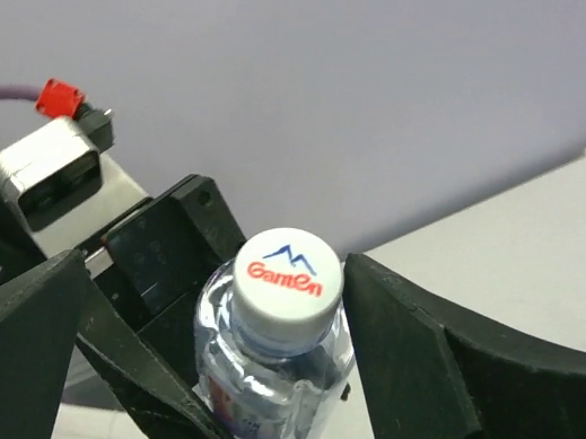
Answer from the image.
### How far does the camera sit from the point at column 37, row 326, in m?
It's 0.104 m away.

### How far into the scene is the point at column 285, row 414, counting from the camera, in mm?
175 mm or so.

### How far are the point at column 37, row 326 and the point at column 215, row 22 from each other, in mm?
Roughly 504 mm in a straight line.

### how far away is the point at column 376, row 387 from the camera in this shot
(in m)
I'd say 0.124 m.

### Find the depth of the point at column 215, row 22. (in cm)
Its depth is about 54.1 cm.

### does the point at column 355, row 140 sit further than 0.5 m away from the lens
Yes.

